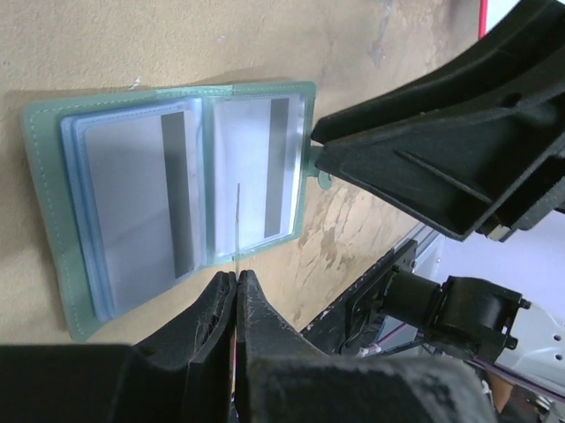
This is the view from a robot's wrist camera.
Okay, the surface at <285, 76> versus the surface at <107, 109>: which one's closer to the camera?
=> the surface at <107, 109>
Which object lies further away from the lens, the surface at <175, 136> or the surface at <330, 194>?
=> the surface at <330, 194>
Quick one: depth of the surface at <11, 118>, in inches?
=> approx. 4.9 inches
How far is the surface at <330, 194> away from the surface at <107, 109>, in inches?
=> approx. 8.6 inches
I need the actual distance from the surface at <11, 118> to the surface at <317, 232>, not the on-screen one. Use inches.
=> approx. 9.8 inches
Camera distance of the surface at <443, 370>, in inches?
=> approx. 1.3 inches
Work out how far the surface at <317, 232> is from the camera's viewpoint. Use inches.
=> approx. 13.1 inches
